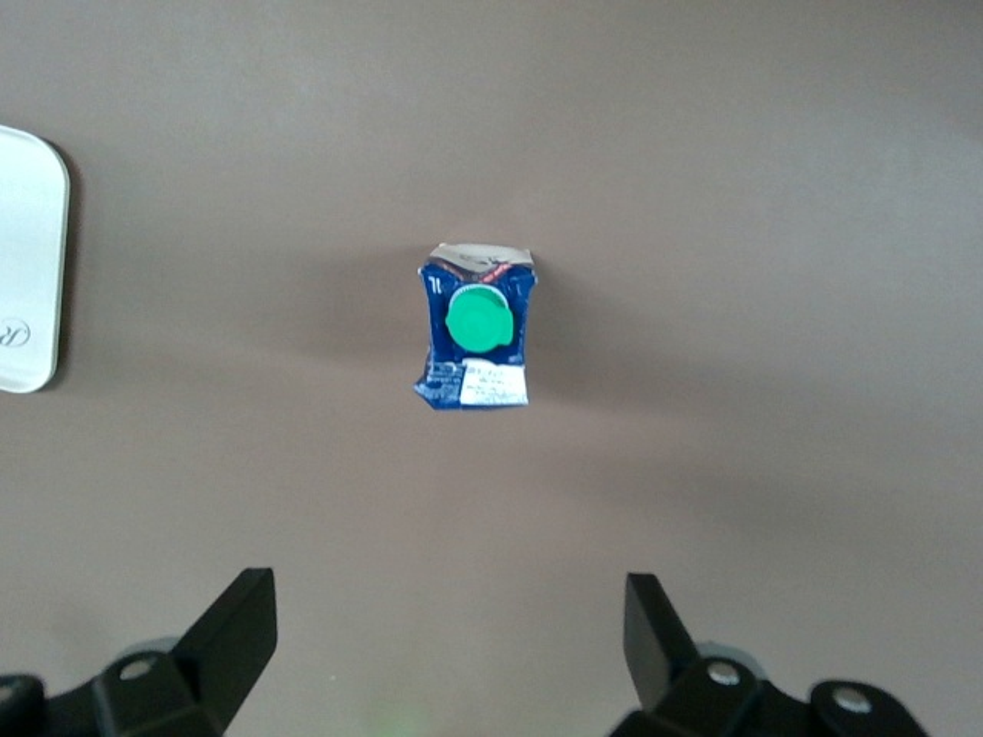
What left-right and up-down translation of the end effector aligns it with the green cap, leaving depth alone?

Correction is 0.4 centimetres right and 7.1 centimetres up.

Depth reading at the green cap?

The camera is 30.1 centimetres from the green cap.

